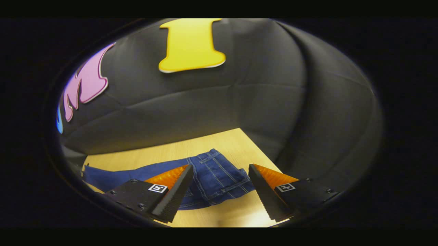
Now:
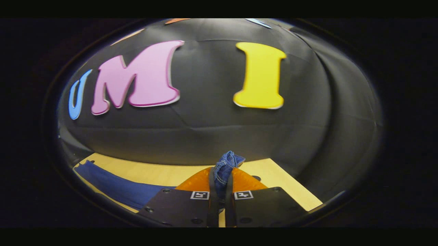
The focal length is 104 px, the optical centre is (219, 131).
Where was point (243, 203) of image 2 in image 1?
on the gripper
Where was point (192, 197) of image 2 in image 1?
on the gripper
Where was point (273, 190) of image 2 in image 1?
on the gripper
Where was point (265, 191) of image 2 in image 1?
on the gripper
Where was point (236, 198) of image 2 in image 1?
on the gripper
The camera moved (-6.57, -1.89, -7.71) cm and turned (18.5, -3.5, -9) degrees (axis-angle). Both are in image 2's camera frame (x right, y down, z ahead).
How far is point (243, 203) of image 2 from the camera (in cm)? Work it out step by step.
Match in image 1: it moves with the camera, so can't triangulate
Depth ≈ 5.4 cm
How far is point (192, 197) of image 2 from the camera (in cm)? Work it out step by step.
Match in image 1: it moves with the camera, so can't triangulate
Depth ≈ 6.2 cm
